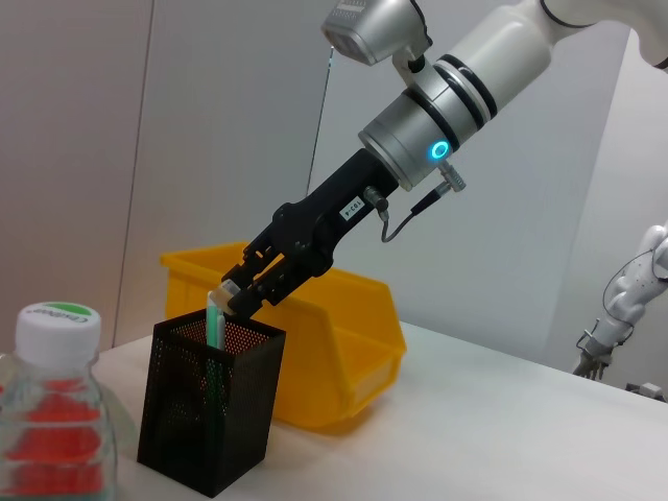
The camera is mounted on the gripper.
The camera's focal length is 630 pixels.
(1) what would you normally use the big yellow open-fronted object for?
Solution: It's for storing and sorting small parts or items.
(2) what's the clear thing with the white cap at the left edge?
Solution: a plastic bottle
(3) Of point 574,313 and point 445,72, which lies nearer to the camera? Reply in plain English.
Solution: Point 445,72, by the look of it.
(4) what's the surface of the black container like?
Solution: fine perforated mesh
